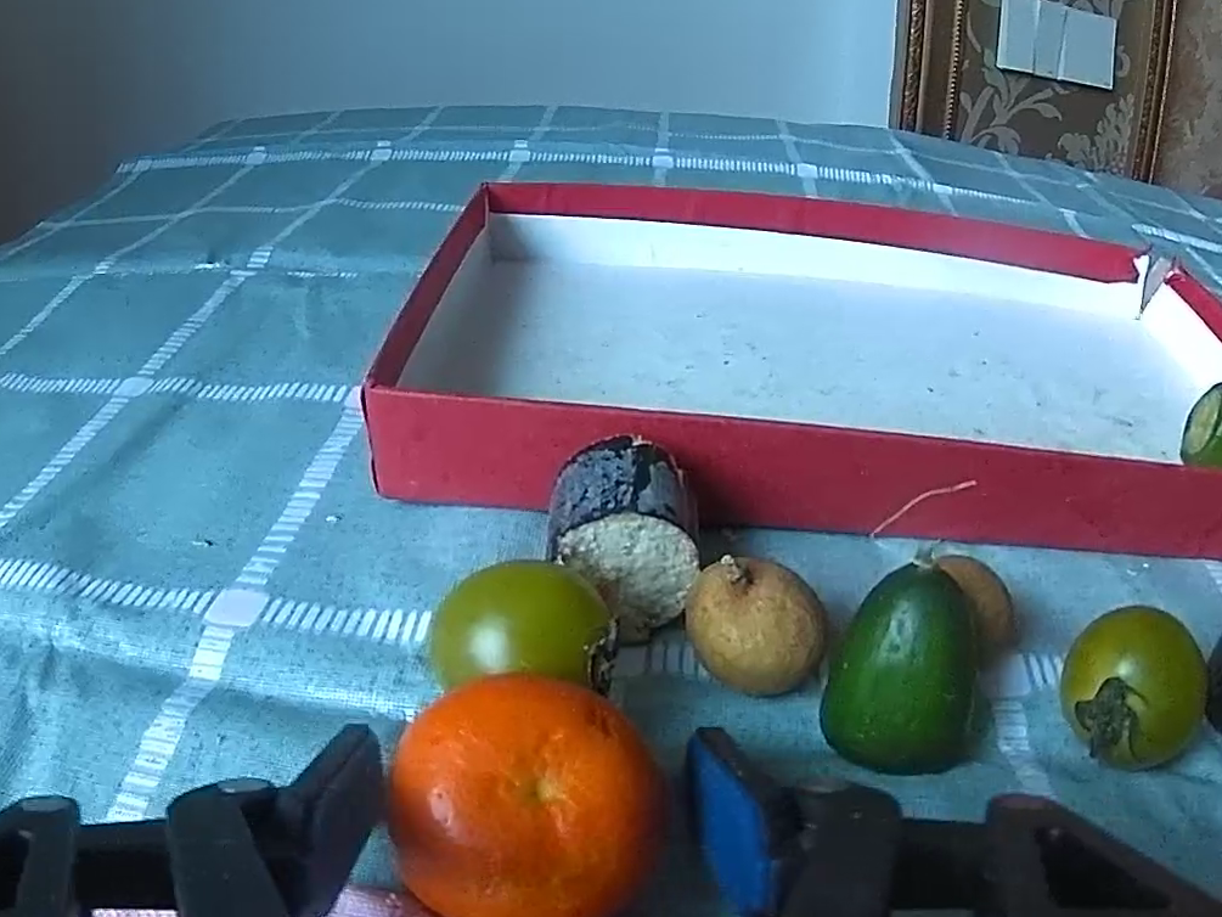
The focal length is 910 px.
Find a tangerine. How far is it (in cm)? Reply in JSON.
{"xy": [527, 803], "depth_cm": 12.4}
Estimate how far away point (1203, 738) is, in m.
0.165
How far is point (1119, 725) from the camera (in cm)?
15.2
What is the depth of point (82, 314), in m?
0.359
